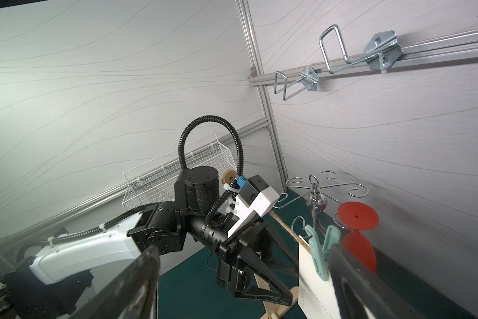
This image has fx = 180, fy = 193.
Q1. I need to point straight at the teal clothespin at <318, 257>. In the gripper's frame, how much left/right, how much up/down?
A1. 0.078 m right, then 0.087 m down.

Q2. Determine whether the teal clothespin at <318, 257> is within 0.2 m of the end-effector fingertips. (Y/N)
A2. Y.

